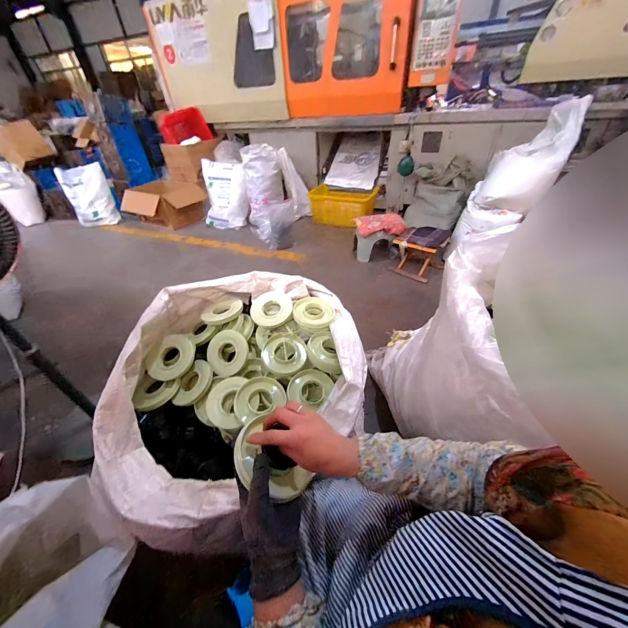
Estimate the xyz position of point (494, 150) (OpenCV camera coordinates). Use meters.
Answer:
(1.482, -1.342, 2.235)

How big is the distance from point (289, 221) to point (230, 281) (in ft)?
5.285

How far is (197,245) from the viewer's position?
2466 millimetres

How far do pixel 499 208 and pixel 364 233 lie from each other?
92.1 cm

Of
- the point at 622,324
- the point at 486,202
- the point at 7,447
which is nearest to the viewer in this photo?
the point at 622,324

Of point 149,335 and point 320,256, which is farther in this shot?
point 320,256

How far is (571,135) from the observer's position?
1835mm

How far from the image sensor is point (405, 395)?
2.684 ft

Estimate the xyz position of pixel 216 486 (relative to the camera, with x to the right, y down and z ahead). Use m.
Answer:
(-0.195, 0.344, 0.544)

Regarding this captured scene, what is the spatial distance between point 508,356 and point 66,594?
49.39 inches

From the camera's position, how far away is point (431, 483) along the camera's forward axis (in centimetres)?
36.9

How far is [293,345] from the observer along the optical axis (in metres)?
0.805

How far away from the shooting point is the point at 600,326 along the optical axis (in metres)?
0.718

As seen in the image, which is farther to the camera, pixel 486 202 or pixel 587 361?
pixel 486 202

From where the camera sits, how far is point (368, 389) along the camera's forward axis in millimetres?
1214

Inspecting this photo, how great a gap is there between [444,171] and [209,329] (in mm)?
2364

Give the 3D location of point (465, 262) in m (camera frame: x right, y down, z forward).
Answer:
(0.398, -0.136, 0.718)

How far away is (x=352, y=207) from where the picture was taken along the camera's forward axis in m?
2.644

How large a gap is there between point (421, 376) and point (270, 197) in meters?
2.456

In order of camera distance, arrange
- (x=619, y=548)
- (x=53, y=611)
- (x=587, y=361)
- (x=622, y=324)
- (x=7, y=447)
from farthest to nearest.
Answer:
(x=7, y=447), (x=587, y=361), (x=622, y=324), (x=53, y=611), (x=619, y=548)

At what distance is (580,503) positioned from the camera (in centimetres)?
17.7

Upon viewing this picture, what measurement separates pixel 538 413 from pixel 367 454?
884 mm

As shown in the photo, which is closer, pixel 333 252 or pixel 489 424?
pixel 489 424
